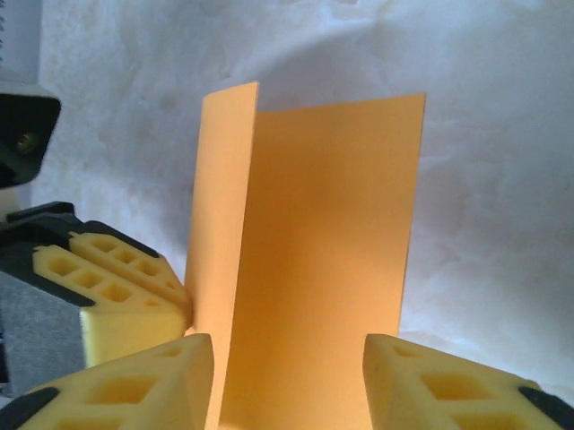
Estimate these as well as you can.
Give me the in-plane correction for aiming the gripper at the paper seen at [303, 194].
0.3 inches to the right and 0.4 inches up

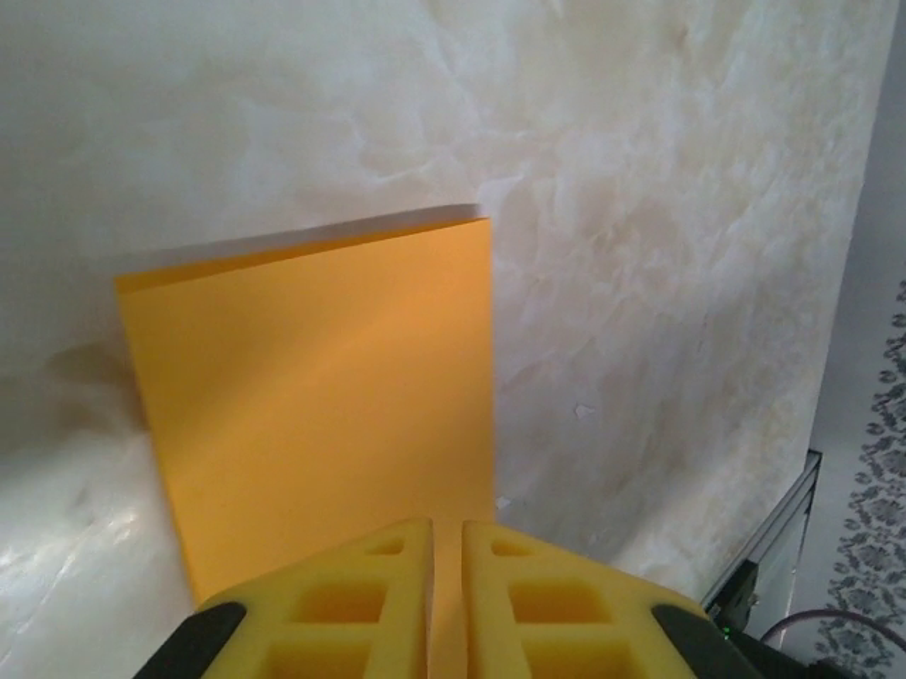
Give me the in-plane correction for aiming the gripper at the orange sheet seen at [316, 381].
1.2 inches to the left and 0.3 inches up

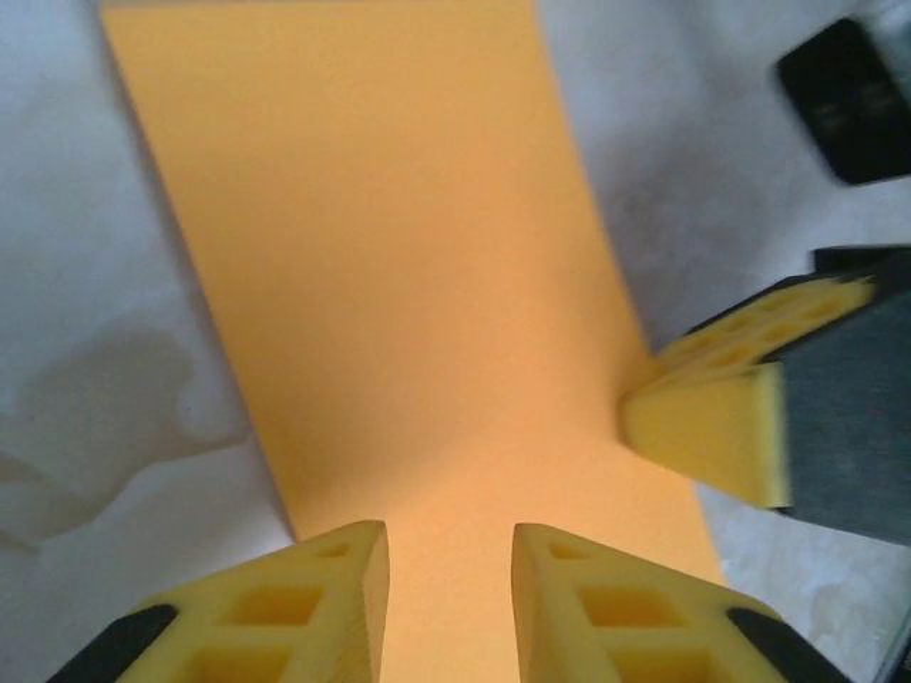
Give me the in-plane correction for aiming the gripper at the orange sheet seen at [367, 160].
0.7 inches to the left and 2.2 inches up

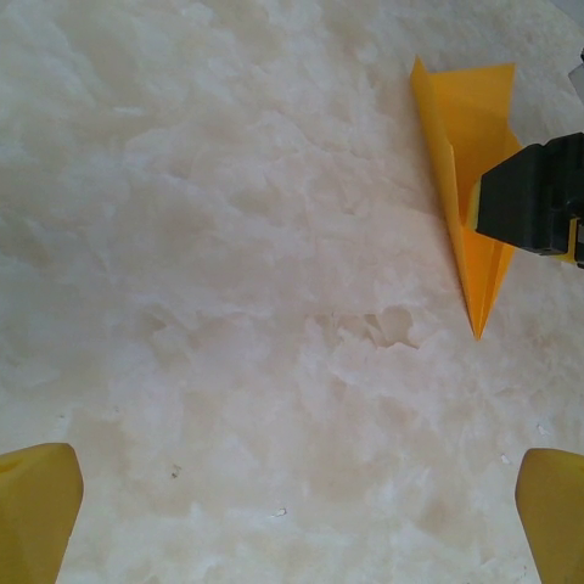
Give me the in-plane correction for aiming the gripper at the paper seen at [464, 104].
4.7 inches to the right and 1.8 inches up

